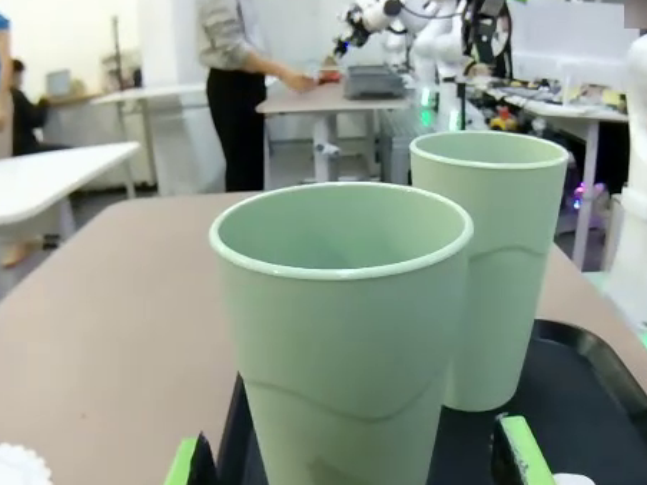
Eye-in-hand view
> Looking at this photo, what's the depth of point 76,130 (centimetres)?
About 377.1cm
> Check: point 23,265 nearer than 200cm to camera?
No
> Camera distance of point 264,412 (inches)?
About 6.7in
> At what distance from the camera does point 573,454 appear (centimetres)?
About 26.2cm
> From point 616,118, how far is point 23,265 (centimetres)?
About 328.5cm
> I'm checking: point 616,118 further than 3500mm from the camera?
No
